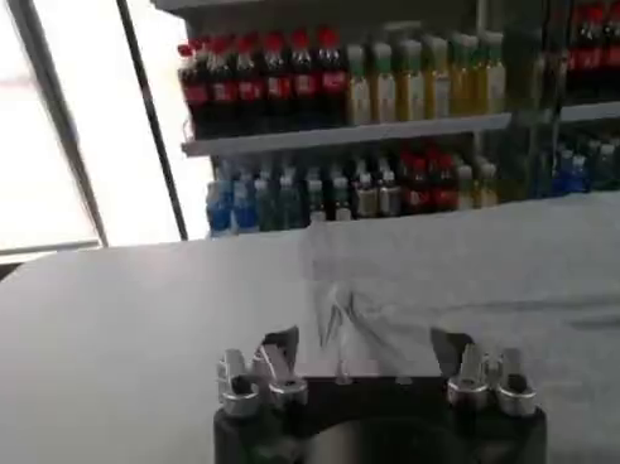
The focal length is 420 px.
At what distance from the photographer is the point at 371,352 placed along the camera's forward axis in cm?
25.5

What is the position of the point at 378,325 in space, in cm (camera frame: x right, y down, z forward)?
(4.6, 6.4, 27.8)

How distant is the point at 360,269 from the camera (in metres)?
0.345

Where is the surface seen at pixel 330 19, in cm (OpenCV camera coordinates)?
(6.6, -67.2, 132.0)

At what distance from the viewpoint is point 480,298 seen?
290 mm

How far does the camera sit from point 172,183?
1.104m

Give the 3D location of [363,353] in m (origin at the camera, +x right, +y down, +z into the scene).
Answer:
(0.033, 0.075, 0.255)

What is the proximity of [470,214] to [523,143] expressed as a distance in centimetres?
78.1

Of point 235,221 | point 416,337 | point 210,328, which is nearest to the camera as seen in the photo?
point 416,337

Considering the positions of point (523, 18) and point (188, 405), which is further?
point (523, 18)

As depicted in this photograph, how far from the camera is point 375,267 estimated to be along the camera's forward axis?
1.123ft

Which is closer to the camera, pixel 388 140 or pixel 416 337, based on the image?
pixel 416 337

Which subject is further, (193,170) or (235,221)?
(193,170)

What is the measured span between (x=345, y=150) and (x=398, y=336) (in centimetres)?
116.0

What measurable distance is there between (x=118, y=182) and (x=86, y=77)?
1.434 feet

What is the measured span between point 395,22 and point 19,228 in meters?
1.913

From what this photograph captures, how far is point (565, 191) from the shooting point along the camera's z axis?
116.7 centimetres

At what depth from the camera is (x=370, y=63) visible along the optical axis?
3.598 feet

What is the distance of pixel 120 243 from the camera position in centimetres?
204.0

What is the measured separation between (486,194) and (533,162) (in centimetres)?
16.8

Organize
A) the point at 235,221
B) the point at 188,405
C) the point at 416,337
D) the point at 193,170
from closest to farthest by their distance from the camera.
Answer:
the point at 188,405 < the point at 416,337 < the point at 235,221 < the point at 193,170

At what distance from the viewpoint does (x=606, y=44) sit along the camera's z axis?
104.1cm

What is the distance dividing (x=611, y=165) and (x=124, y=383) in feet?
4.407
